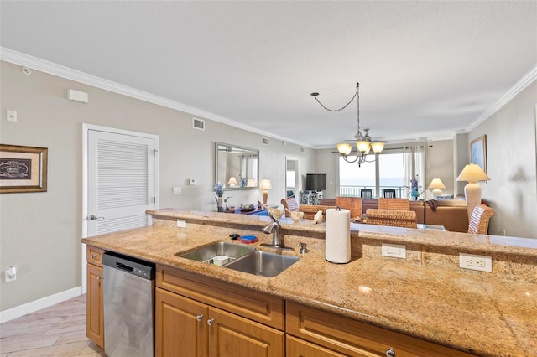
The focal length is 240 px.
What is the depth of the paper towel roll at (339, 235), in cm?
142.6
